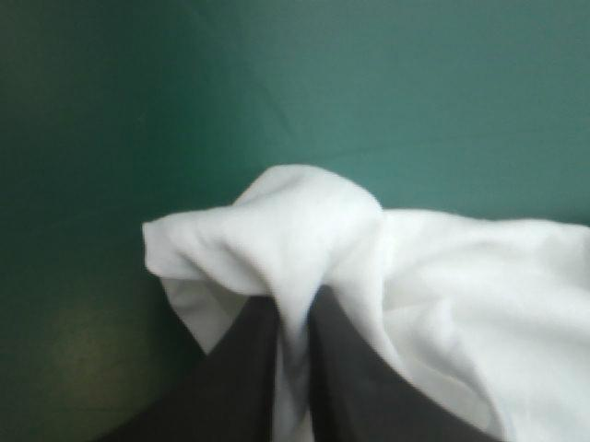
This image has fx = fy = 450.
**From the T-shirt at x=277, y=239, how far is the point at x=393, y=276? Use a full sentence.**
Going straight from the T-shirt at x=277, y=239 to the point at x=393, y=276 covers 1.6 in.

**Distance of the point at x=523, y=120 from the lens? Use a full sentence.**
The camera sees the point at x=523, y=120 at a depth of 5.7 in.

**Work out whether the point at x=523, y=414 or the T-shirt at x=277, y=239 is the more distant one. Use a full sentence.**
Depth comparison of the point at x=523, y=414 and the T-shirt at x=277, y=239: the farther is the point at x=523, y=414.

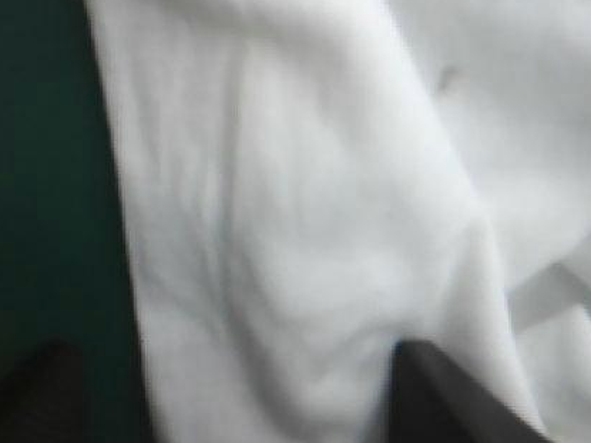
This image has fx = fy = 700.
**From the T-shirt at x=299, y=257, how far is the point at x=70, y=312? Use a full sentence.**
Going straight from the T-shirt at x=299, y=257 to the point at x=70, y=312 covers 1.6 in.

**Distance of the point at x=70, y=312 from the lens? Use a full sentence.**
The camera sees the point at x=70, y=312 at a depth of 4.7 in.

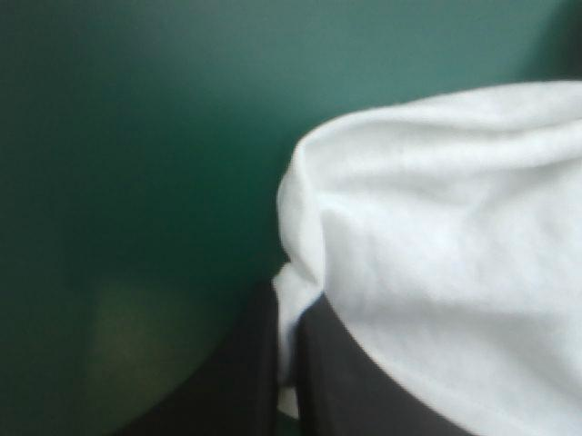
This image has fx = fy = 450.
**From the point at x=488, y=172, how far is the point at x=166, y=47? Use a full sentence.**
Going straight from the point at x=488, y=172 to the point at x=166, y=47 covers 3.4 in.

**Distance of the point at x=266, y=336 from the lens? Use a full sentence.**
The camera sees the point at x=266, y=336 at a depth of 3.5 in.

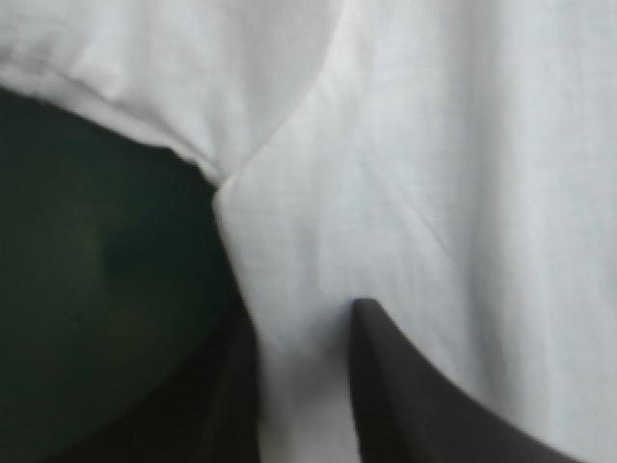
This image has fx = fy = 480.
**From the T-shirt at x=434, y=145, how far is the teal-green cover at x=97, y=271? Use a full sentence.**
Going straight from the T-shirt at x=434, y=145 to the teal-green cover at x=97, y=271 covers 3.4 in.

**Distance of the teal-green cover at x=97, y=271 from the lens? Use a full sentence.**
The camera sees the teal-green cover at x=97, y=271 at a depth of 4.5 in.

